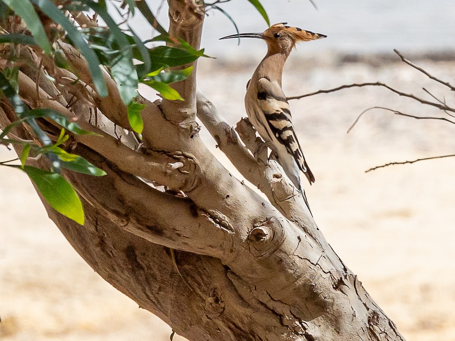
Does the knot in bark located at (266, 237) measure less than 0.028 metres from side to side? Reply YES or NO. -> NO.
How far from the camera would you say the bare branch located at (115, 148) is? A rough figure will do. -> 1.6 metres.
